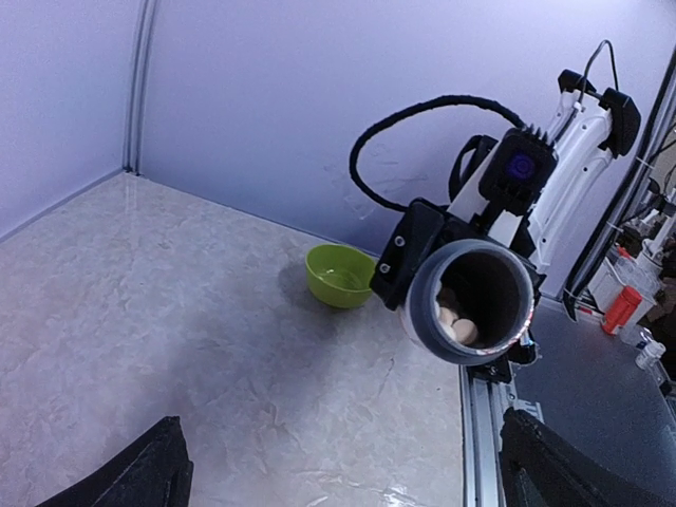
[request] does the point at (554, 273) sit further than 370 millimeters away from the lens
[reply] Yes
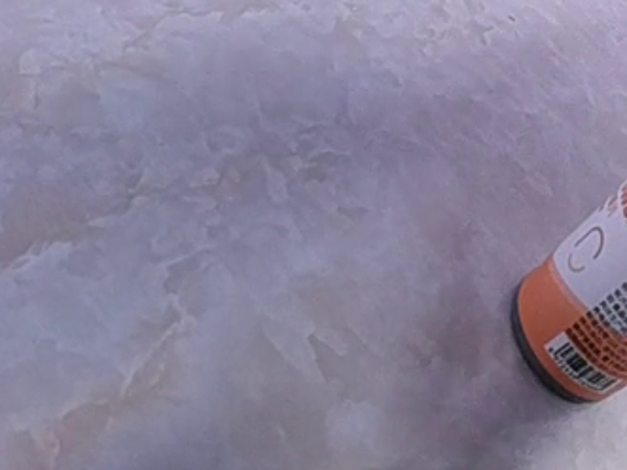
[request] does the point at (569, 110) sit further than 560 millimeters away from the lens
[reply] No
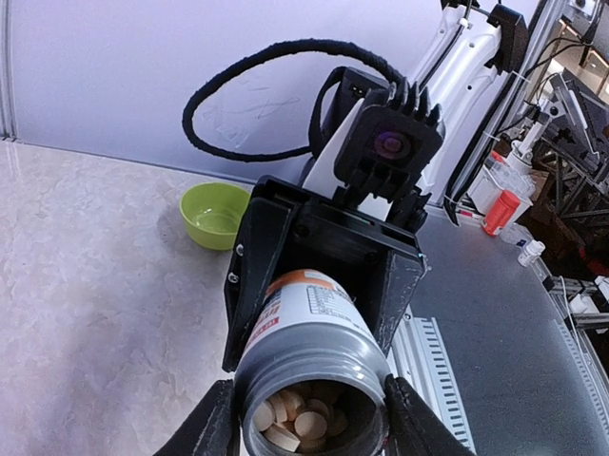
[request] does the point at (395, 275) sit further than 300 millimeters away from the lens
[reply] No
